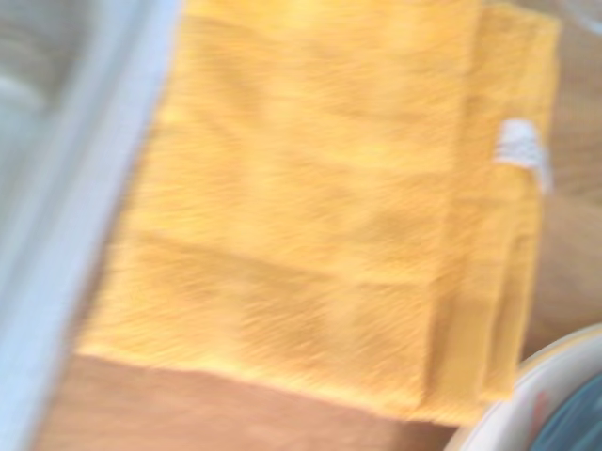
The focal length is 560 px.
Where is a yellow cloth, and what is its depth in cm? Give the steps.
Position in the image: (320, 207)
Opposite edges: (145, 148), (539, 228)
Span in the image = sqrt((539 - 145)^2 + (228 - 148)^2) = 402 px
Real span: about 19.0 cm
Distance from the camera = focal length * real span / span in the image = 560 * 19.0 / 402 = 26.5 cm
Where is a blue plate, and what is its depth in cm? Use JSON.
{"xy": [577, 426], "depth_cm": 24.4}
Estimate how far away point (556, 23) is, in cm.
31.0
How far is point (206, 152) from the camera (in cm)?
25.0
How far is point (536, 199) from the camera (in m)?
0.284
